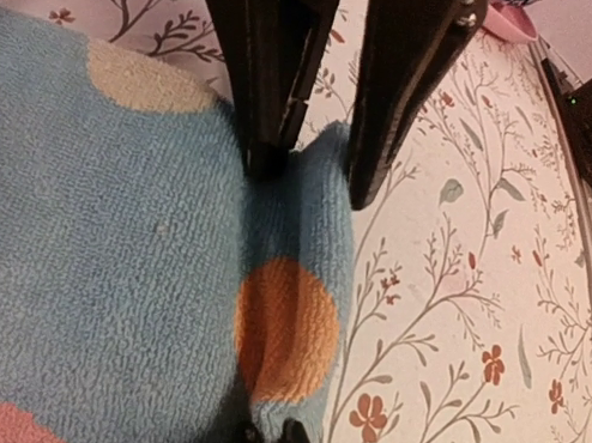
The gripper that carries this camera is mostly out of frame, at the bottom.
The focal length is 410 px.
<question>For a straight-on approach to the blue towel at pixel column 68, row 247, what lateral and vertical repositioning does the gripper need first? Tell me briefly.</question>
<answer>Roughly 4.6 cm left and 4.6 cm up.</answer>
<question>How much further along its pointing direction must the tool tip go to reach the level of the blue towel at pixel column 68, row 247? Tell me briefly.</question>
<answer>Approximately 1.4 cm.</answer>
